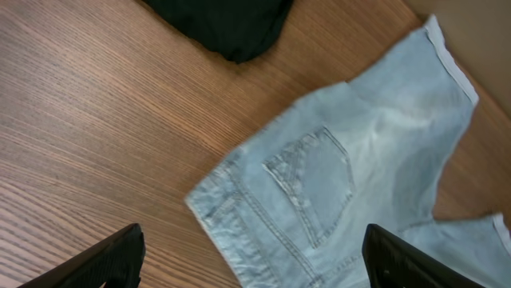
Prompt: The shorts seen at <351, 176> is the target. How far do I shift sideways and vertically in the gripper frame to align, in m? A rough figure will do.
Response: 0.14 meters to the right, 0.14 meters down

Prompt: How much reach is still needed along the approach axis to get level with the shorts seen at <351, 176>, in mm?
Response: 253 millimeters

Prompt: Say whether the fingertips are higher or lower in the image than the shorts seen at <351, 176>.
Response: lower

